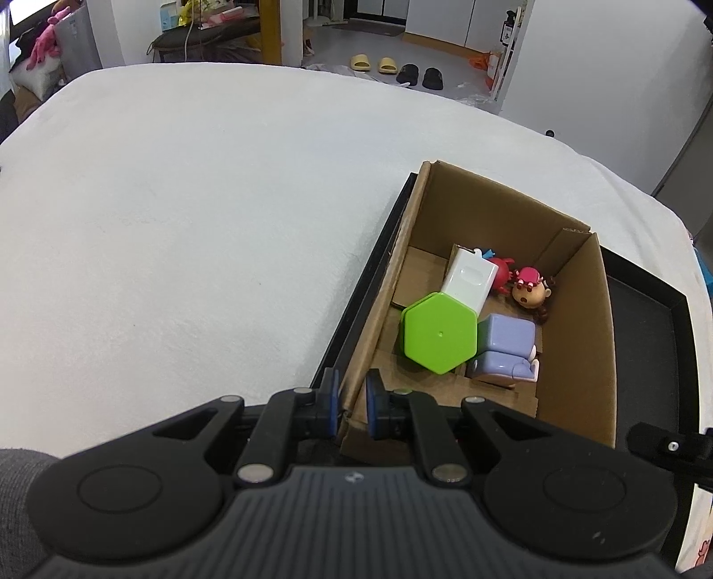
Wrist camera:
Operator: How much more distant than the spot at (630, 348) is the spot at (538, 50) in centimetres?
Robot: 61.5 cm
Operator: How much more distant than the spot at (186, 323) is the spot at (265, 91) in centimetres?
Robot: 22.4 cm
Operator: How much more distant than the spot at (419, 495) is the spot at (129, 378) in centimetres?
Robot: 16.7 cm
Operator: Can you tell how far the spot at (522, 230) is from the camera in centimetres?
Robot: 23.6 cm
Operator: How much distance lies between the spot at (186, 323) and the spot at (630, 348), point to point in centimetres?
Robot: 43.2 cm
